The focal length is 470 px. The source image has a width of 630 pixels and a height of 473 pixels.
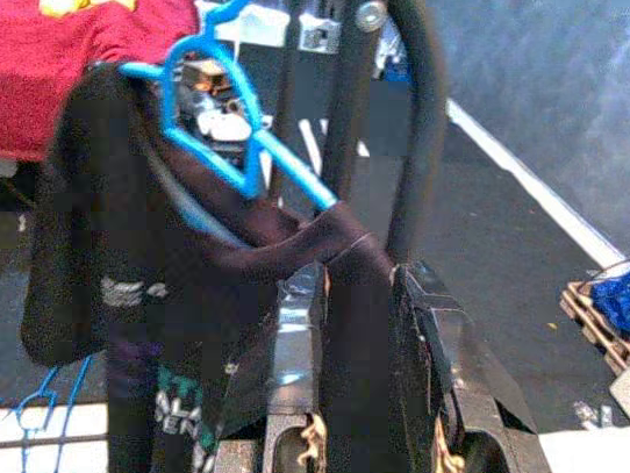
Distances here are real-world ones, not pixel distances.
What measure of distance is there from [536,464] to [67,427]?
927 millimetres

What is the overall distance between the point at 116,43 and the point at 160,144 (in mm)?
938

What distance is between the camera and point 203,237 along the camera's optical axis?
24.2 cm

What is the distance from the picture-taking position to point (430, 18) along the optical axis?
183 millimetres

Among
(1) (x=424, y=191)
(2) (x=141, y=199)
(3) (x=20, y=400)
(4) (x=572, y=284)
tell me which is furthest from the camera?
(4) (x=572, y=284)

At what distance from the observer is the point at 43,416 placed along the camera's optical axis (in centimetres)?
81.4

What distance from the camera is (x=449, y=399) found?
68mm

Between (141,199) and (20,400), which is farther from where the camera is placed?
(20,400)

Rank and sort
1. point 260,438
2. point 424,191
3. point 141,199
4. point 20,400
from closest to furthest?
1. point 260,438
2. point 424,191
3. point 141,199
4. point 20,400

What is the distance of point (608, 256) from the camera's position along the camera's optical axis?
1.389 m

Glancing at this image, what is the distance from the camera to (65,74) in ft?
3.407

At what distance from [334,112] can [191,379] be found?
0.700 feet

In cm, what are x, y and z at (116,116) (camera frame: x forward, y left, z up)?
(26.3, 11.2, 6.7)

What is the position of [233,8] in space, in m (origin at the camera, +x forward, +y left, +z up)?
(0.197, 0.035, 0.097)

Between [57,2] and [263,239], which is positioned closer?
[263,239]

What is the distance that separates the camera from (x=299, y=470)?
0.063m

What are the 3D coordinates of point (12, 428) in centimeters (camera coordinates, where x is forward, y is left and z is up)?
(79.2, 50.6, -32.0)

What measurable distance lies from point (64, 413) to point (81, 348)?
52.1cm

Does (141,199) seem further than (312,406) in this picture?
Yes

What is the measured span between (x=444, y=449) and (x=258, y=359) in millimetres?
30

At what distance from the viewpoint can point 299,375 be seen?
2.78 inches

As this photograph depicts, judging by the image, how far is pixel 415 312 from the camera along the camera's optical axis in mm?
85

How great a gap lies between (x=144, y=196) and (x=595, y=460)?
39.78 inches
